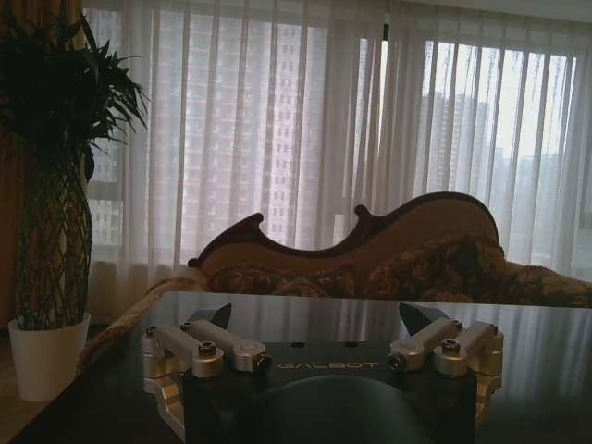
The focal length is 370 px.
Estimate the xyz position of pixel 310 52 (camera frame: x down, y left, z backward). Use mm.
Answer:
(-1177, -90, -2454)

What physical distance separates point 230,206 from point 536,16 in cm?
256.1

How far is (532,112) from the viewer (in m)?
2.648

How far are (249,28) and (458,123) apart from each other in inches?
63.03

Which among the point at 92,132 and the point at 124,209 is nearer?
the point at 92,132

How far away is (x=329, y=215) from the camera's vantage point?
2.552 meters

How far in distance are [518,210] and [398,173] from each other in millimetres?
956

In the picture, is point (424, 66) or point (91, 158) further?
point (424, 66)

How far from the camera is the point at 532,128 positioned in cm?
265.5

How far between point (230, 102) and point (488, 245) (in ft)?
5.849

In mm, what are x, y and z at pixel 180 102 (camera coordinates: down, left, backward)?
(-819, 765, -2395)

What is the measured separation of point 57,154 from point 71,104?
0.237 meters

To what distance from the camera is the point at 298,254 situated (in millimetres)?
1939

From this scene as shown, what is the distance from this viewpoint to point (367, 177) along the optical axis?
8.442 ft

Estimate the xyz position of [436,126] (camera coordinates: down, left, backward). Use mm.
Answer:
(-720, -999, -2611)

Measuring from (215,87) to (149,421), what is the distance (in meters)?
2.427

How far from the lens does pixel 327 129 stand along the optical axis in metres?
2.508

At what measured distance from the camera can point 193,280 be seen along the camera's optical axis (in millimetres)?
1604

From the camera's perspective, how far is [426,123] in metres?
2.601

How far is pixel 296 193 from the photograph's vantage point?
251.7 centimetres

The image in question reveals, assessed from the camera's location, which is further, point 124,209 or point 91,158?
point 124,209
